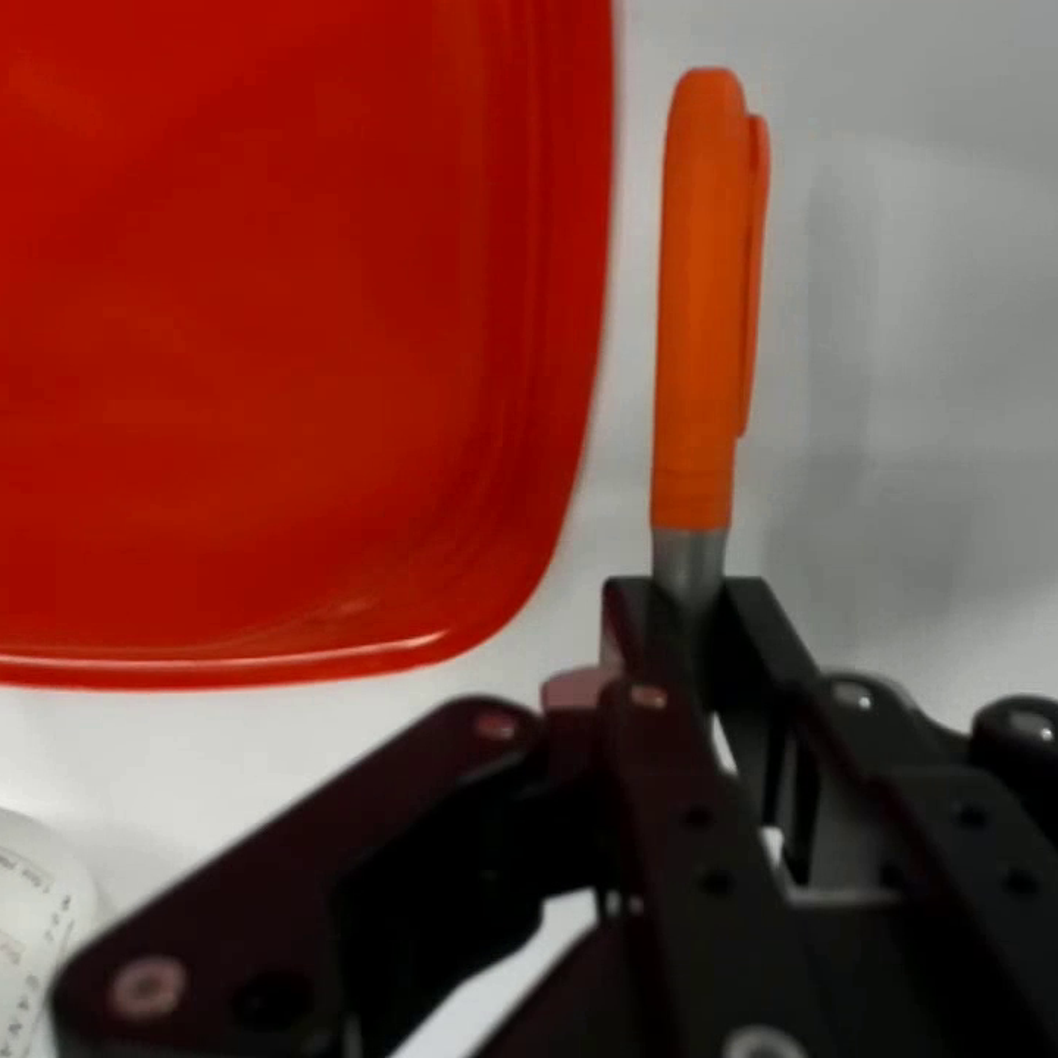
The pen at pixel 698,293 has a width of 0.014 m.
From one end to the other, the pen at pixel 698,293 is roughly 0.079 m.
